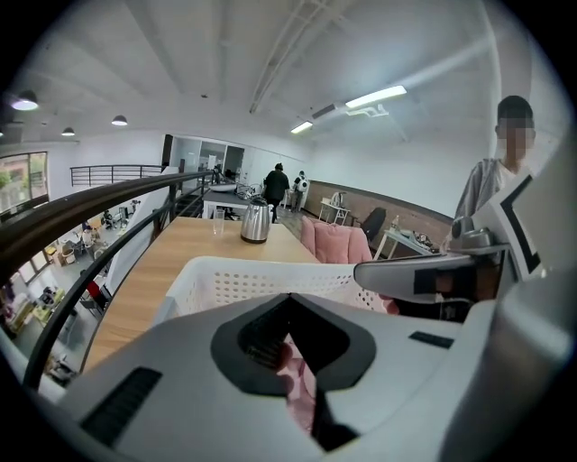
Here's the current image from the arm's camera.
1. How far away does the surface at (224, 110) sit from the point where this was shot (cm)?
The depth is 378.6 cm.
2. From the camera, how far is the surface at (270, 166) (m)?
It's 5.239 m away.
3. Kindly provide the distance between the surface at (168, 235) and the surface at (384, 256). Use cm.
They're about 361.1 cm apart.
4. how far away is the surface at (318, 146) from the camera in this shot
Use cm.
It's about 510.9 cm away.
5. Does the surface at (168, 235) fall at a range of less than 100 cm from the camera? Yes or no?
Yes
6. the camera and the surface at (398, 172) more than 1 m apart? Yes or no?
Yes
